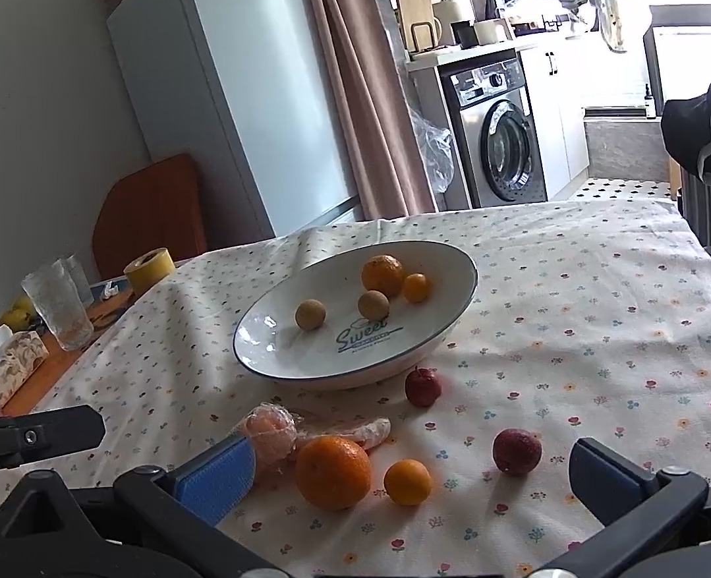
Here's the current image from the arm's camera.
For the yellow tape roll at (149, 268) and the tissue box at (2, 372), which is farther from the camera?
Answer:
yellow tape roll
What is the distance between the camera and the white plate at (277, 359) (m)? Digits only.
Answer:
0.398
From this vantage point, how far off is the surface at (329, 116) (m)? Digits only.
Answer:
1.323
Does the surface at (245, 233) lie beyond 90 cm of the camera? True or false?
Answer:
True
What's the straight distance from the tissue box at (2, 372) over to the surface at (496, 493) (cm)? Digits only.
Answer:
65.7
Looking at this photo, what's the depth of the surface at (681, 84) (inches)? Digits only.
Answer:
80.8
